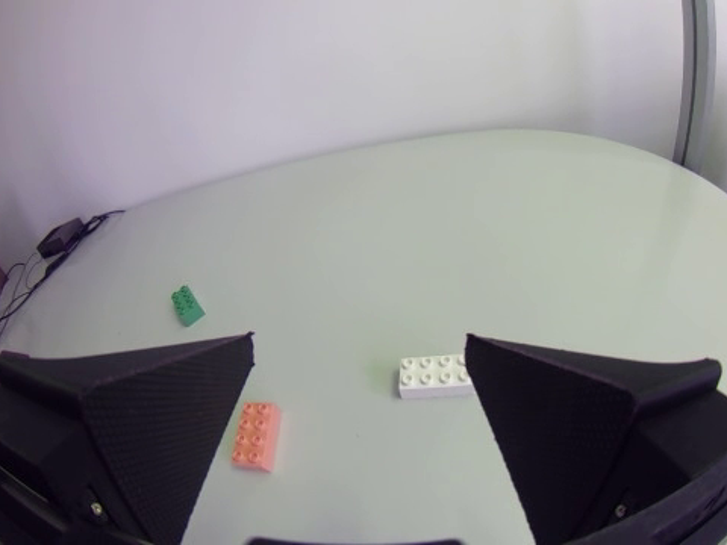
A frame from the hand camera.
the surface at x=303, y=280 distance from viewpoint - 43.4 cm.
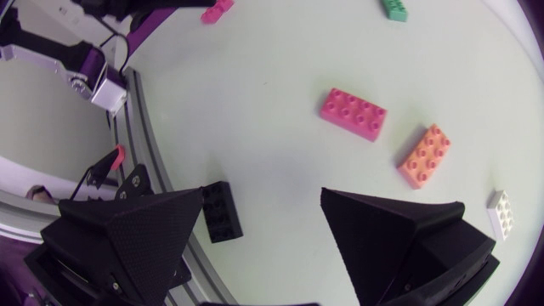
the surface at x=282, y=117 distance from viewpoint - 21.6 cm.
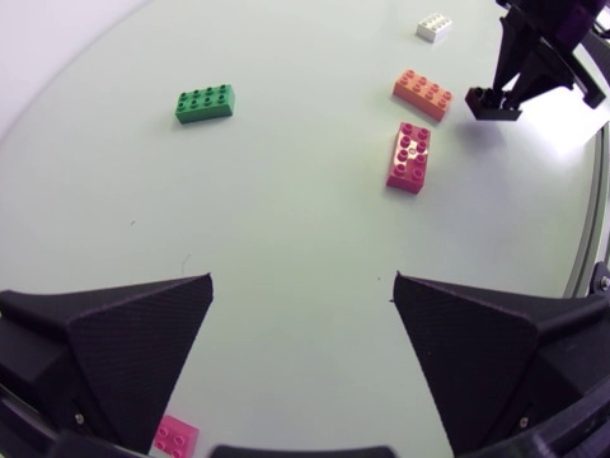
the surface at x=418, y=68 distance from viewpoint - 30.2 cm.
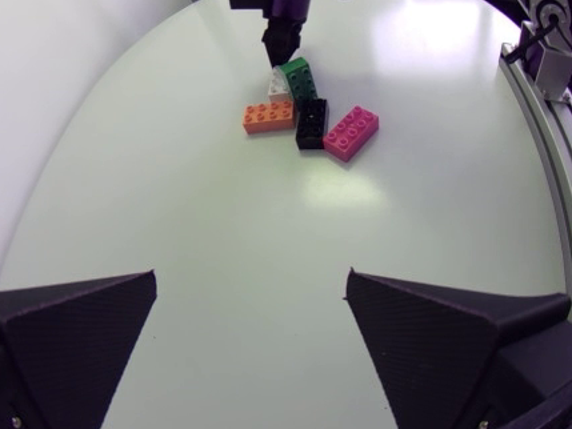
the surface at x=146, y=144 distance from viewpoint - 42.4 cm.
